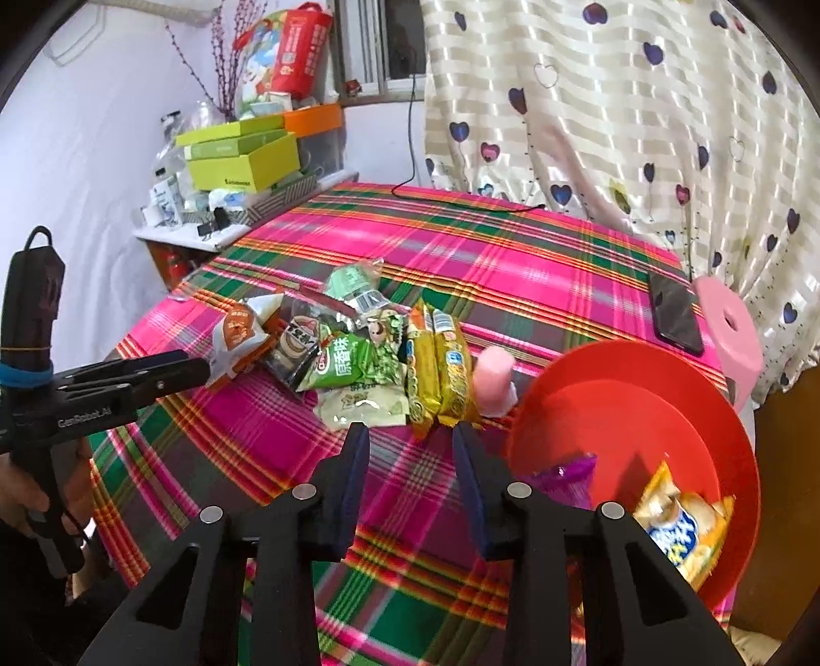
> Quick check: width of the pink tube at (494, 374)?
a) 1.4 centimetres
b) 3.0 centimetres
b)
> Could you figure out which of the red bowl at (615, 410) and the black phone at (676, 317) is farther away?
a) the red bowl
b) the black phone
b)
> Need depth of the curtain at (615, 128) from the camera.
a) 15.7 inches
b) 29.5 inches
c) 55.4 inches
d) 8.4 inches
a)
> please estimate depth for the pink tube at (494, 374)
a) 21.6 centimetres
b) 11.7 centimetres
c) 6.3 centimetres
a)
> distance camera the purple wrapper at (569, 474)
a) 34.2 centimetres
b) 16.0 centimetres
b)
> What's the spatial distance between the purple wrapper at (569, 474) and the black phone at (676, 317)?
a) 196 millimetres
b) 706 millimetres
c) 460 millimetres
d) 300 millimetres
d)
